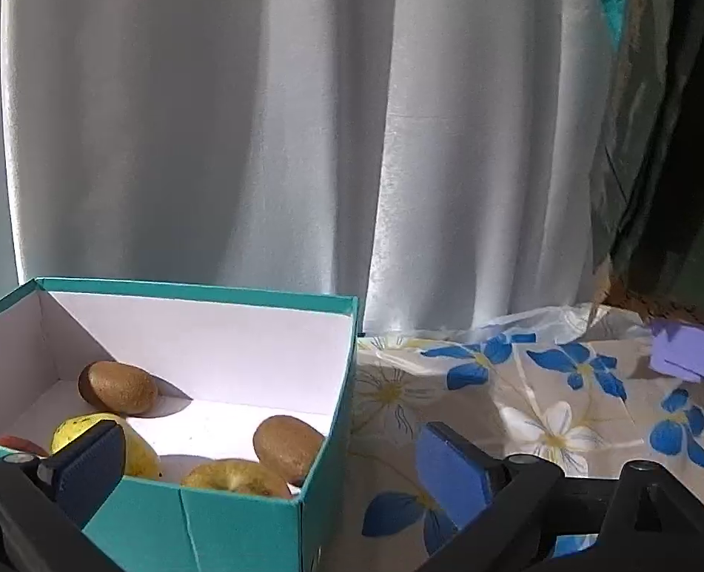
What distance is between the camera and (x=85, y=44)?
1.275ft

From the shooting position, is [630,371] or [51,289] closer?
[51,289]

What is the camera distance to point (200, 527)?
227 millimetres

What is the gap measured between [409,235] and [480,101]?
145 millimetres

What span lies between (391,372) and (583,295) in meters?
0.27

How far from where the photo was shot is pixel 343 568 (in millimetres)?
304

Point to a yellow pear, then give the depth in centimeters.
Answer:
(144, 456), 33.7 centimeters

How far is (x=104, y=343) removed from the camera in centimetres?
44.3

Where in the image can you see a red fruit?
[18,442]

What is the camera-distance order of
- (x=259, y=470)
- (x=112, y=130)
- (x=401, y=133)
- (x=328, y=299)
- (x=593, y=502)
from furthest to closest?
(x=401, y=133), (x=112, y=130), (x=328, y=299), (x=259, y=470), (x=593, y=502)

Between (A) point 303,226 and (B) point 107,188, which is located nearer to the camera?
(B) point 107,188

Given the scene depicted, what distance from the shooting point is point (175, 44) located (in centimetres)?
42.0

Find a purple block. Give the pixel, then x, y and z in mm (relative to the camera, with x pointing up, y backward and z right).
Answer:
[696,356], at (-52, -371, 273)

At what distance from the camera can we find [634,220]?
12.65 inches

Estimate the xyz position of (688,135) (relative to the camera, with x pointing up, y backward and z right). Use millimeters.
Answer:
(92, -288, 212)

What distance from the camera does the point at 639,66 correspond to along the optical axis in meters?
0.32

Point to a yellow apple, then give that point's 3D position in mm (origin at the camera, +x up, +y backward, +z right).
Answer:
[237, 476], at (-109, -297, -63)

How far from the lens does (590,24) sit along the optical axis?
0.44m

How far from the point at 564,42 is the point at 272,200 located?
31.7 centimetres

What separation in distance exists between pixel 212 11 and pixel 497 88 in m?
0.26

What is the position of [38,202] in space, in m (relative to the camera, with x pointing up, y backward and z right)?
(0.076, -0.427, -0.273)
